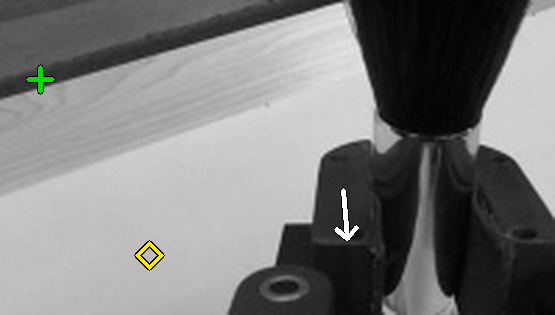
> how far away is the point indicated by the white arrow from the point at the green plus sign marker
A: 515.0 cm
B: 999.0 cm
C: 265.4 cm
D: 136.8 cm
D
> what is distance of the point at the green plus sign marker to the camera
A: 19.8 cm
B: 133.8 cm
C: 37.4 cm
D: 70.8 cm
B
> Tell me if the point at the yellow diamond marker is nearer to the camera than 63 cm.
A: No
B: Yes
B
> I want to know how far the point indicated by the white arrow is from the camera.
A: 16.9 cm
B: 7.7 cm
B
